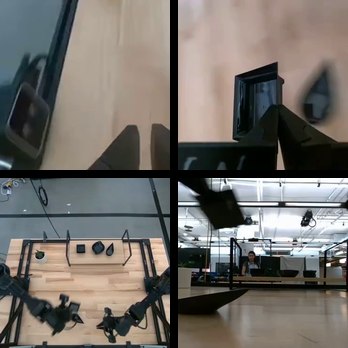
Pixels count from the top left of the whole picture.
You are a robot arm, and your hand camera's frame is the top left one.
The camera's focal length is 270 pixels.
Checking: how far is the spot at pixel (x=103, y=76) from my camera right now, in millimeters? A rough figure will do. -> 255
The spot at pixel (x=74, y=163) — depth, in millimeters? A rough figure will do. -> 209
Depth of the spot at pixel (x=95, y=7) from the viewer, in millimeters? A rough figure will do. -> 326
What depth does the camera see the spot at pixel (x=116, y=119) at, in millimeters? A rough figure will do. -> 222
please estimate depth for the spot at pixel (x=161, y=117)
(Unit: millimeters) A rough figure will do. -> 209
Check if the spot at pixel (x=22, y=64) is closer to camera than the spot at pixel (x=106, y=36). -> yes
